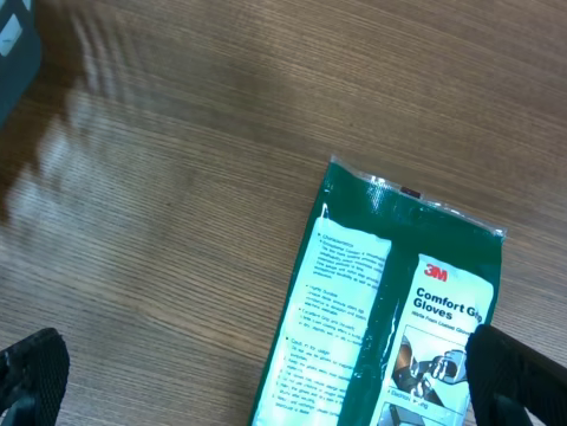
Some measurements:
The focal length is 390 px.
Relative to my fingers, the packet is on my right.
Along the tool axis, the packet sits beyond the tool tip by 12cm.
